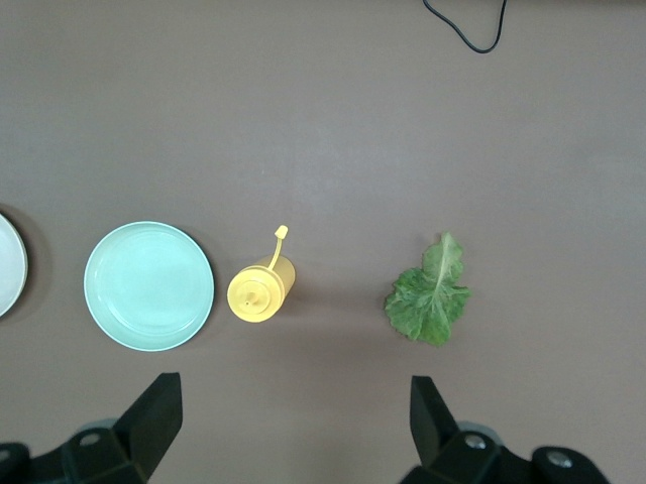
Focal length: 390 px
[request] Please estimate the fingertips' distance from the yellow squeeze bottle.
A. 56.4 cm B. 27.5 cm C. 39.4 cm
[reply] B.
